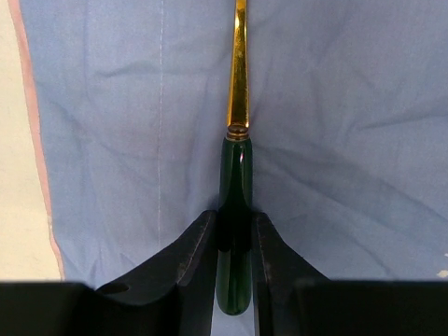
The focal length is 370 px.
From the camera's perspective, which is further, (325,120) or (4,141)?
(4,141)

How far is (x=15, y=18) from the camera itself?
13.9 centimetres

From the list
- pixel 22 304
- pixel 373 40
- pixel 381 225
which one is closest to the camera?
pixel 22 304

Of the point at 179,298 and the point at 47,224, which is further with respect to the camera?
the point at 47,224

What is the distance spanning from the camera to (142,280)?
0.080 meters

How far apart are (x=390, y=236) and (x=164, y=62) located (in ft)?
0.351

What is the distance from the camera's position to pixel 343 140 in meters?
0.127

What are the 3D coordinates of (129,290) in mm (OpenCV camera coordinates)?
(-19, 24, 72)

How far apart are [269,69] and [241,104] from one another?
15 millimetres

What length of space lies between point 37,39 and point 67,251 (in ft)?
0.313

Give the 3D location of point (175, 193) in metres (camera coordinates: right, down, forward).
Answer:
(-0.020, 0.011, 0.151)

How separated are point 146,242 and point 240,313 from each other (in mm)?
52

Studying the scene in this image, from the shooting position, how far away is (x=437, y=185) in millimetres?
126

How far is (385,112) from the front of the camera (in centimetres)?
12.0

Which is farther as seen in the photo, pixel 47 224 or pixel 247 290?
pixel 47 224

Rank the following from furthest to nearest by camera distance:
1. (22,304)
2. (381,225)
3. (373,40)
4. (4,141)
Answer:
(4,141) → (381,225) → (373,40) → (22,304)

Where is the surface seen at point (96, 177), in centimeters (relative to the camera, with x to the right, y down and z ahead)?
(-5.3, 0.4, 15.7)

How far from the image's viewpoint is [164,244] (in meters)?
0.162

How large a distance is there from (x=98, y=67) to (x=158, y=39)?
0.087ft

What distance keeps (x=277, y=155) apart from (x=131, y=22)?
0.069 m

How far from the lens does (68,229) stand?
0.172m

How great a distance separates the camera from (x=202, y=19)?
0.403ft

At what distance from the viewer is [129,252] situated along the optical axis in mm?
168
